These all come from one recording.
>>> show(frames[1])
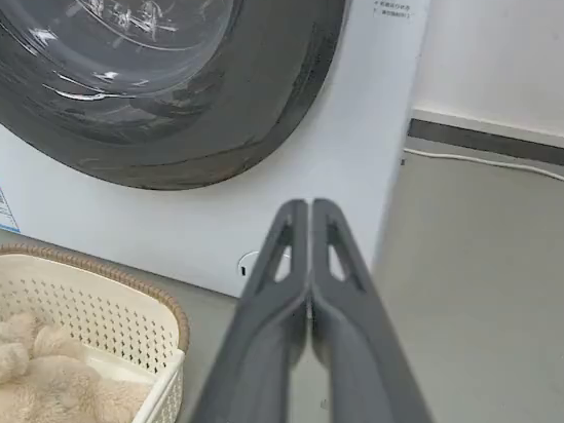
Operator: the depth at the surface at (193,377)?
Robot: 64.2 cm
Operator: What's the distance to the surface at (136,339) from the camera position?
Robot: 62.2 cm
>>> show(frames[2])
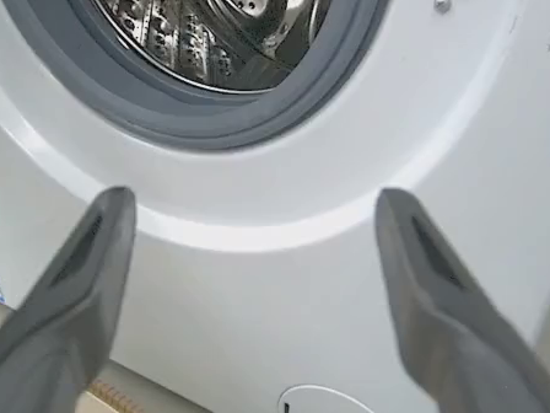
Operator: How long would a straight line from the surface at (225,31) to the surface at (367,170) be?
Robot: 42.7 cm
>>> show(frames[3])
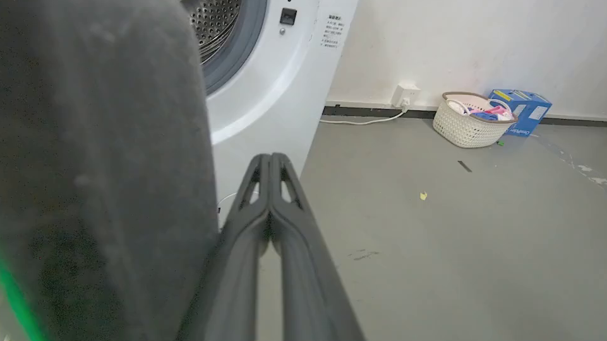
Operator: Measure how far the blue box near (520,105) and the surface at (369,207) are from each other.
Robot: 98.0 cm
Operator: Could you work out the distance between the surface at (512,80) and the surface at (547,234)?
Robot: 79.4 cm
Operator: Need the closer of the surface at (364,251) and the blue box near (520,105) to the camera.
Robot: the surface at (364,251)
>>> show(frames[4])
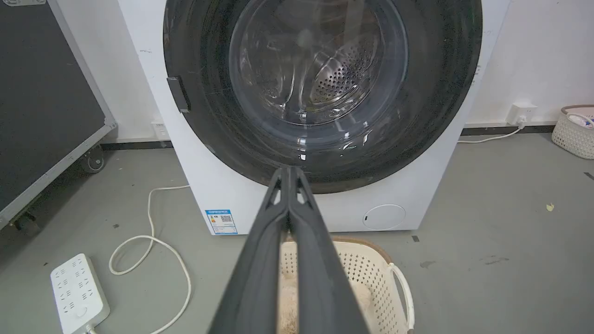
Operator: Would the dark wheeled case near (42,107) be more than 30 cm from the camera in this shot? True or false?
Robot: true
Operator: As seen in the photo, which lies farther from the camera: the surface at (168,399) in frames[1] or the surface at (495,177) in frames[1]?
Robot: the surface at (495,177) in frames[1]
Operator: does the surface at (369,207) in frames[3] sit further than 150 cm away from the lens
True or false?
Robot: false
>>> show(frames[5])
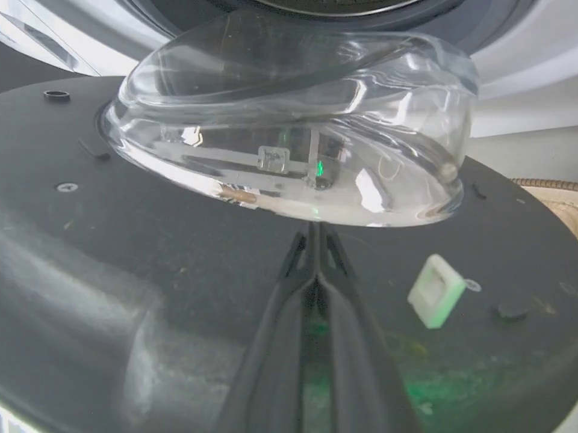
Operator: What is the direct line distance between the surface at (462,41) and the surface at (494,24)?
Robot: 4.1 cm
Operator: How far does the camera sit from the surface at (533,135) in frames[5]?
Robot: 51.2 cm
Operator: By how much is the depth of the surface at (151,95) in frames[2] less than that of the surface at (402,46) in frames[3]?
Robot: 65.0 cm
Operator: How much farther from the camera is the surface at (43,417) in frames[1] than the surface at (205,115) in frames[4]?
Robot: 8.6 cm
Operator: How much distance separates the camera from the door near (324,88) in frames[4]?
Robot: 44.7 cm
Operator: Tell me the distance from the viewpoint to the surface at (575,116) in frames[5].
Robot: 34.5 cm
